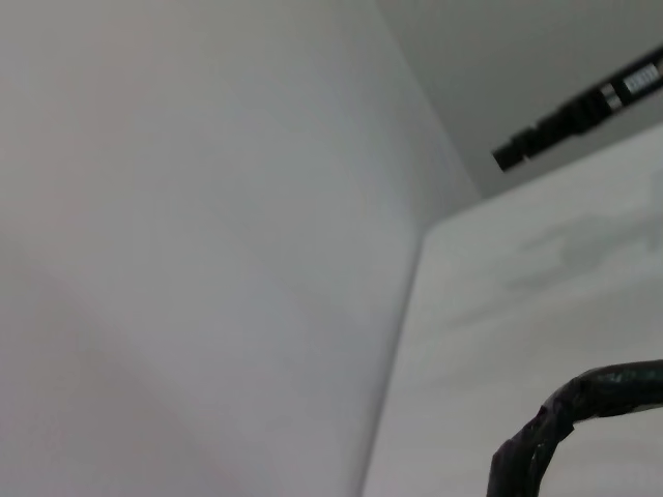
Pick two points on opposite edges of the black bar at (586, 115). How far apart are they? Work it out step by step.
Actual span ≈ 2.6 cm
Endpoints: (575, 97), (594, 127)
Span in pixels = sqrt((594 - 575)^2 + (127 - 97)^2) = 36 px
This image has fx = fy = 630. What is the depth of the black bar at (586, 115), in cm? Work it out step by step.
Distance = focal length * actual span / span in pixels = 630 * 2.6 / 36 = 45.5 cm
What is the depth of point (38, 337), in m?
0.330
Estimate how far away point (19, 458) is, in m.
0.299
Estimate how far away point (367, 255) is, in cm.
70.3
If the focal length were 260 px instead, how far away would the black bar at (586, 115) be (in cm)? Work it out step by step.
Distance = focal length * actual span / span in pixels = 260 * 2.6 / 36 = 18.8 cm
